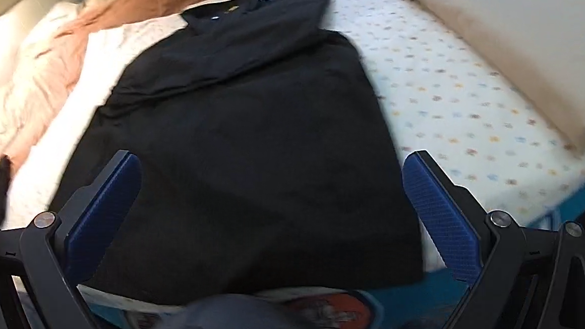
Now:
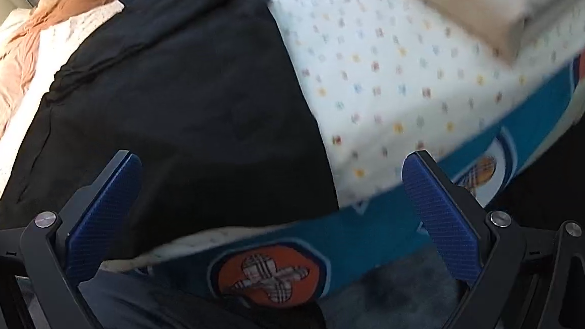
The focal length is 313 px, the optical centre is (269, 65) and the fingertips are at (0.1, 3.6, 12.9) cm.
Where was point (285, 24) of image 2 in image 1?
[380, 89]
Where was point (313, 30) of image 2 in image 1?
[409, 100]
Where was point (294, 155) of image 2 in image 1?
[398, 235]
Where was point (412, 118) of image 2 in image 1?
[497, 204]
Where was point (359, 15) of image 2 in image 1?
[453, 91]
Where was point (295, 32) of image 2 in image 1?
[391, 99]
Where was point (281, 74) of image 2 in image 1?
[383, 149]
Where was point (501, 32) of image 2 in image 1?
[578, 132]
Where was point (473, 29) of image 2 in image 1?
[554, 124]
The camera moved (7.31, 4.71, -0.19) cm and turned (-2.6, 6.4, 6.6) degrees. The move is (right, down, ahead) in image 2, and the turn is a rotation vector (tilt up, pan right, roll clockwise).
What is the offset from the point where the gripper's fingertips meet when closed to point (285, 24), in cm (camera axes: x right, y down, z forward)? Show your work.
Same point in image 1: (380, 89)
Lens distortion: too large to triangulate
Depth ≈ 37.0 cm
Right of the camera = (x − centre x) × depth ÷ focal length = (285 − 269) × 37.0 ÷ 313 = 1.9 cm
Down from the camera = (y − centre y) × depth ÷ focal length = (24 − 65) × 37.0 ÷ 313 = -4.8 cm
Offset = (right, down, depth) − fingertips = (1.9, -4.8, 37.0) − (0.1, 3.6, 12.9) = (1.8, -8.4, 24.1) cm
Would the fingertips close on that exact spot? no
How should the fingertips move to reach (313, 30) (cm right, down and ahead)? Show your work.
Same point in image 1: (409, 100)
Lens distortion: too large to triangulate
Depth ≈ 33.7 cm
Right of the camera ≈ 4.9 cm
Down from the camera ≈ -3.8 cm
Offset = (right, down, depth) − fingertips = (4.9, -3.8, 33.7) − (0.1, 3.6, 12.9) = (4.8, -7.4, 20.8) cm
Would the fingertips close on that exact spot? no
